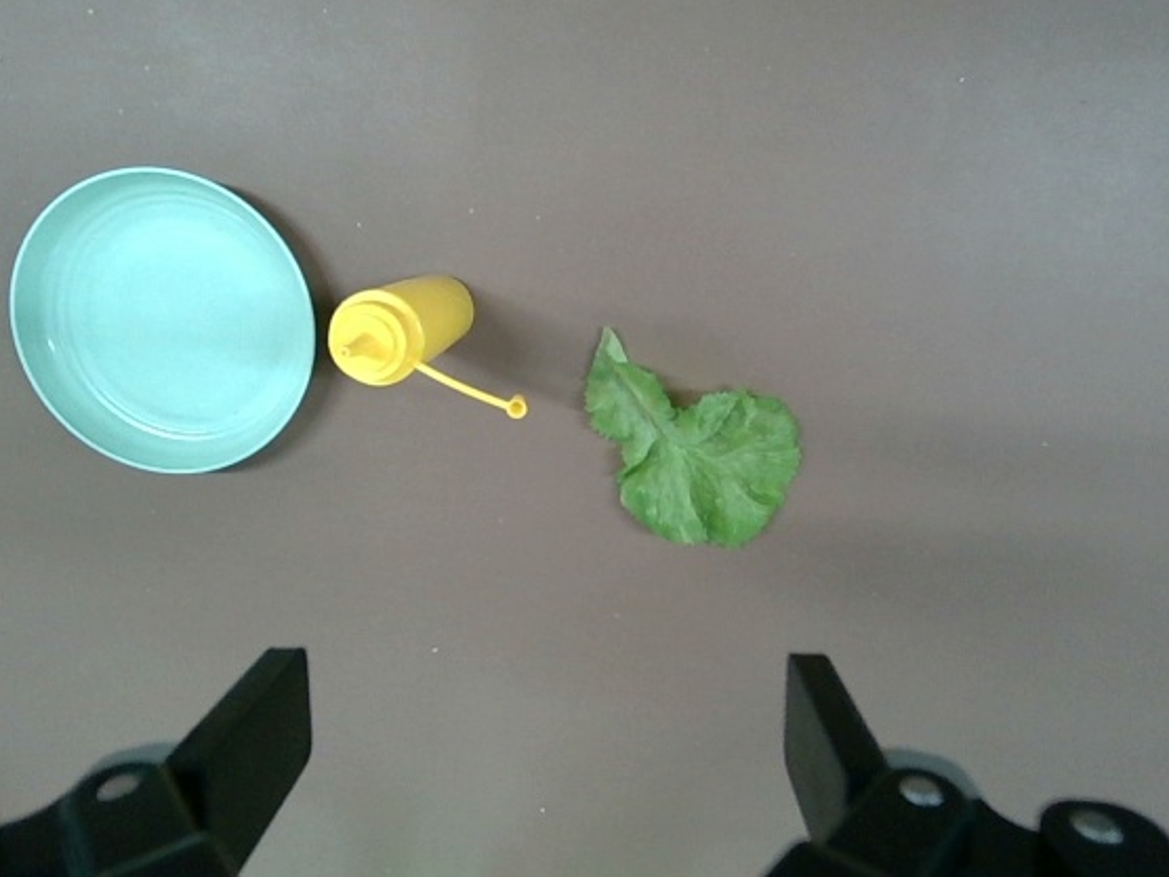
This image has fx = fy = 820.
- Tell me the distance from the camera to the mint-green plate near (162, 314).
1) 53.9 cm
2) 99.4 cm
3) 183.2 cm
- 1)
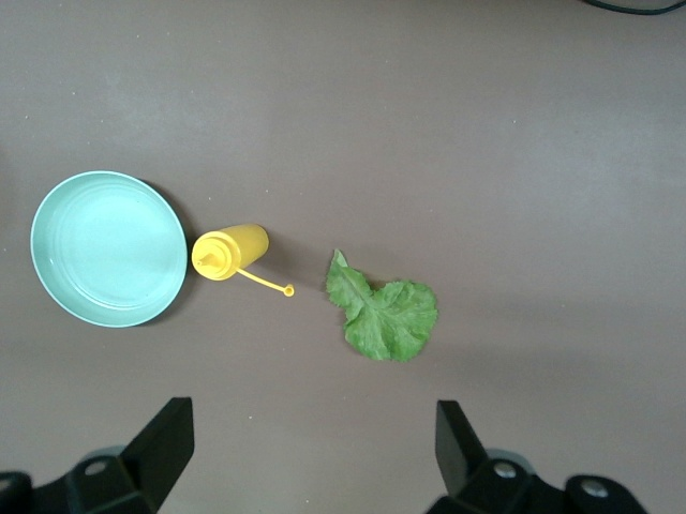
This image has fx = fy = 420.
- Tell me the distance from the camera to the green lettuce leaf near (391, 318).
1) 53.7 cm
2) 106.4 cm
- 1)
